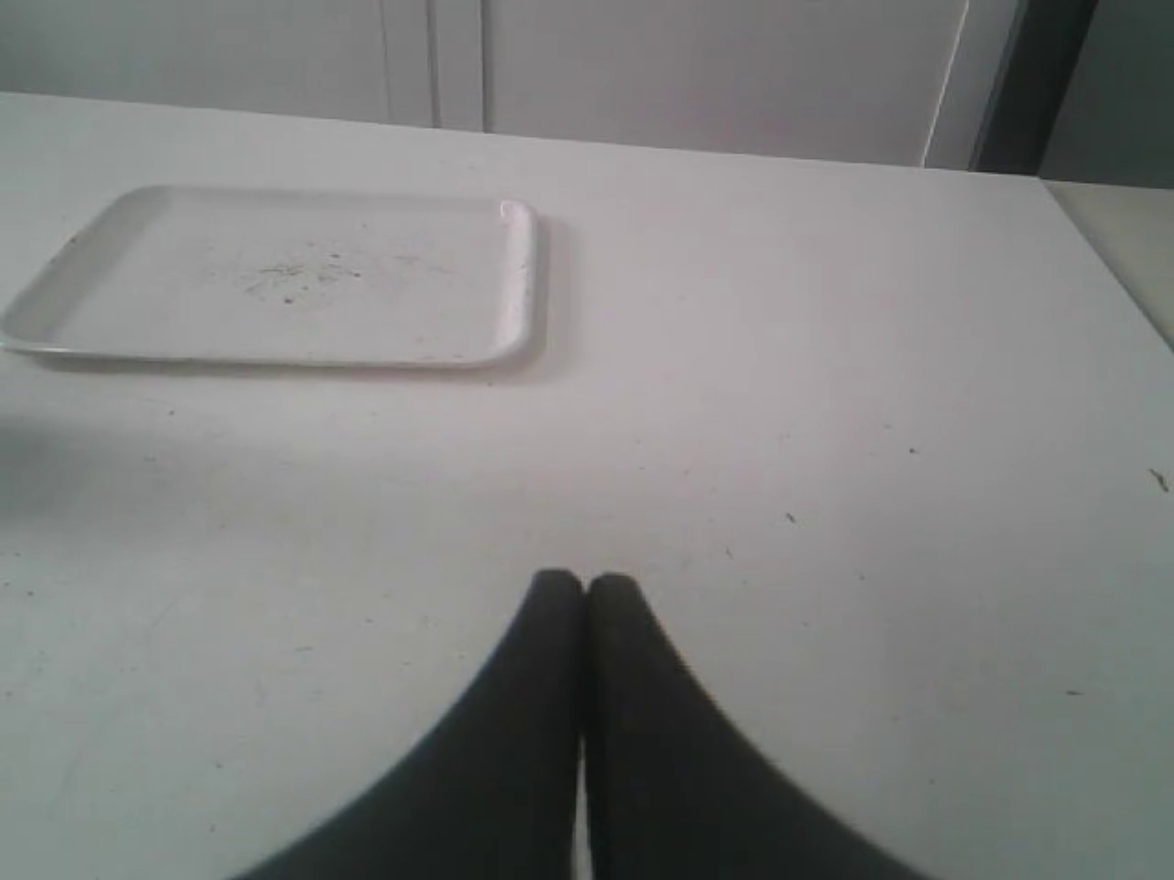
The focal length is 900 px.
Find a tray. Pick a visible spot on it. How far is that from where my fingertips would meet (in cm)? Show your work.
Where the fingertips would meet: at (580, 641), depth: about 12.0 cm
Tray: at (186, 274), depth: about 50.1 cm
Ahead = object depth - fingertip depth = 50.1 - 12.0 = 38.1 cm
Right of the fingertips: about -21.9 cm
Down from the fingertips: about -10.2 cm
Straight-line distance = sqrt(ahead^2 + right^2 + down^2) = sqrt(38.1^2 + (-21.9)^2 + (-10.2)^2) = 45.1 cm
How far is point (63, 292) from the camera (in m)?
0.48
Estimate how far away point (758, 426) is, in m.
0.41
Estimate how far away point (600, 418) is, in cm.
41.3
